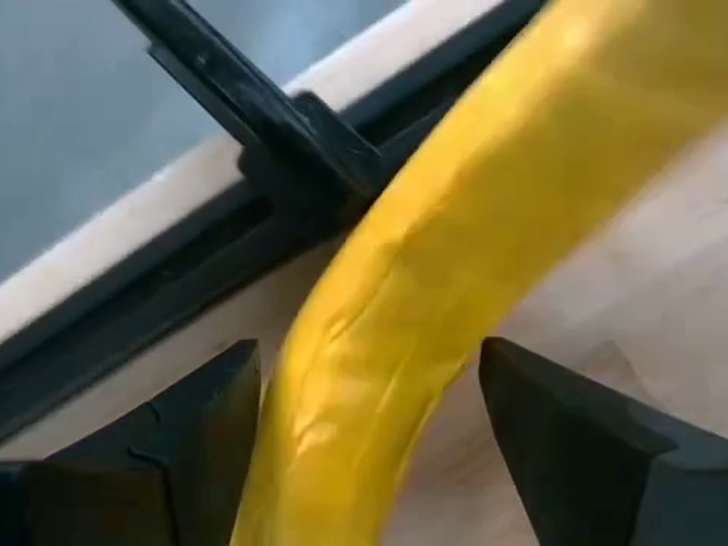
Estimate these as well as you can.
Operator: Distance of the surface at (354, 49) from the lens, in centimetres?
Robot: 14.6 centimetres
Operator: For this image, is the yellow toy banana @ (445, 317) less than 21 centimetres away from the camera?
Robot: yes
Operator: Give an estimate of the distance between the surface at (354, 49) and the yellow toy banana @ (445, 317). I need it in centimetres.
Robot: 9.2 centimetres
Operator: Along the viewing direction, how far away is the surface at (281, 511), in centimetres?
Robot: 9.2 centimetres
